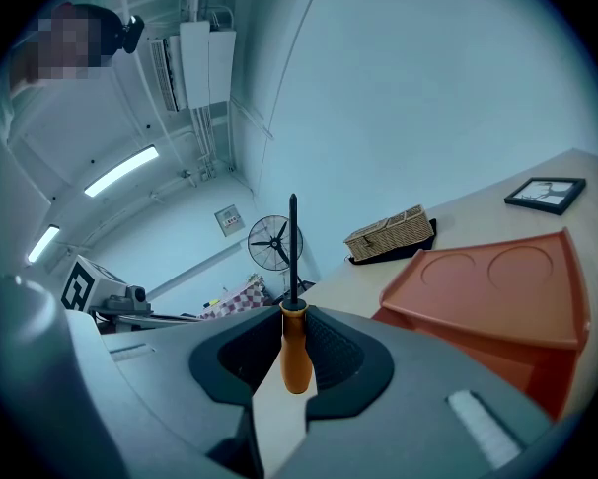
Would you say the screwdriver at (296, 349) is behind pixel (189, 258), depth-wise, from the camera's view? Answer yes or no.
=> no
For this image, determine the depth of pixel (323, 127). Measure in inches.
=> 34.3
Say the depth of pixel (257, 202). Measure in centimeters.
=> 299.7
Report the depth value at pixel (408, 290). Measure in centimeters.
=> 18.7
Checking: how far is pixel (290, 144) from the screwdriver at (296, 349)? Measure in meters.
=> 1.503
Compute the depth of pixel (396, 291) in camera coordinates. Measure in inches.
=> 7.9
